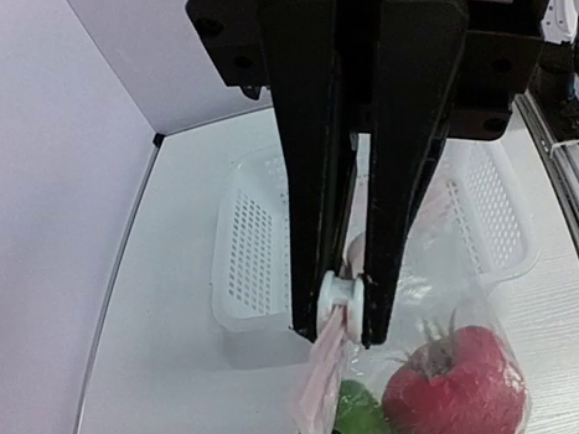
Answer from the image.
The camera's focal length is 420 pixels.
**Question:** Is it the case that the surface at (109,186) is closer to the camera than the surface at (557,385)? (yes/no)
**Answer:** No

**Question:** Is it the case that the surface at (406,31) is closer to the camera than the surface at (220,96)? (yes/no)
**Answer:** Yes

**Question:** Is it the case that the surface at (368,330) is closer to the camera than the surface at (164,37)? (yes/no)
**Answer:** Yes

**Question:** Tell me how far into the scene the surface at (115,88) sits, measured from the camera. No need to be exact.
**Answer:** About 0.80 m

